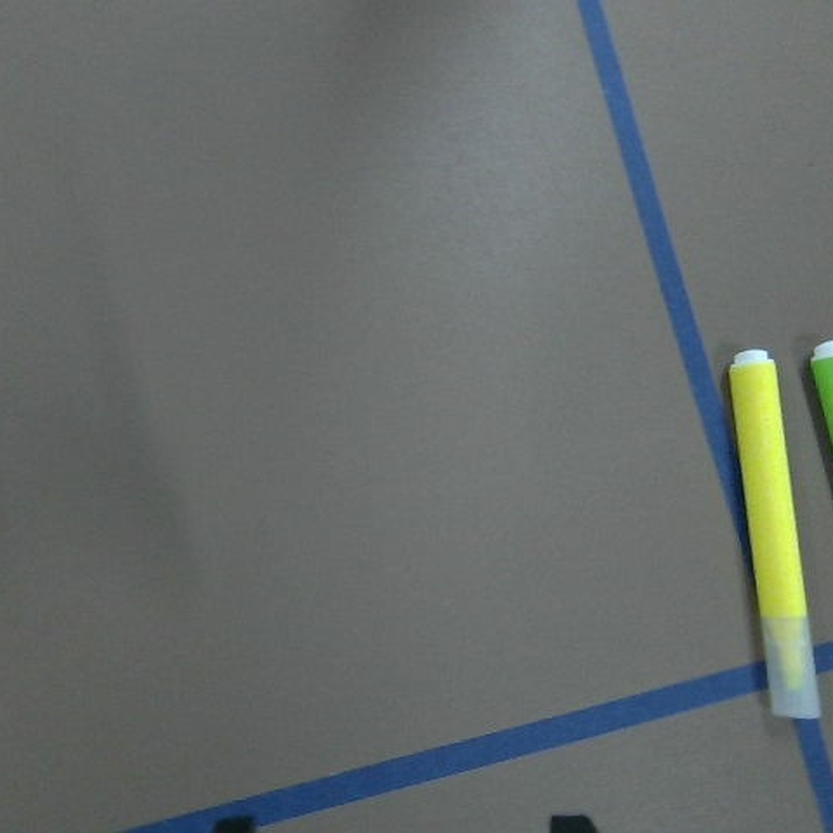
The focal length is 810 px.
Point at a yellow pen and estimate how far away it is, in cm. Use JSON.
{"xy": [754, 386], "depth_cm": 30.7}
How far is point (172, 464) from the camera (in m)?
0.286
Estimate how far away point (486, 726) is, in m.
0.285
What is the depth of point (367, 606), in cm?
28.6
